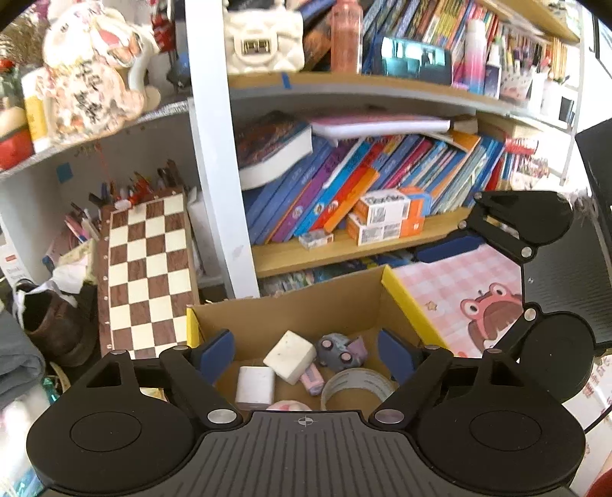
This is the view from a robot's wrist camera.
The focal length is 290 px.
Could you estimate how far the point at (231, 317) is from the camera in metres? Round it. Answer: Approximately 0.31 m
The point at (240, 300) or the point at (126, 392), which one's closer? Answer: The point at (126, 392)
Along the viewing direction, how far away is the point at (232, 309) in metres? Round it. Answer: Approximately 0.30 m
Work out which of the point at (166, 299) and the point at (108, 191) is closer to the camera. Answer: The point at (166, 299)
what depth is the point at (411, 385) at
[metres] Round it. Answer: Approximately 0.07 m
Not the pixel distance, the real one: how far is the point at (166, 299) from the point at (411, 385) in metres? Round it. Answer: Approximately 0.33 m
Distance between the point at (231, 317) and the point at (108, 191) please
[metres] Round it. Answer: Approximately 0.41 m
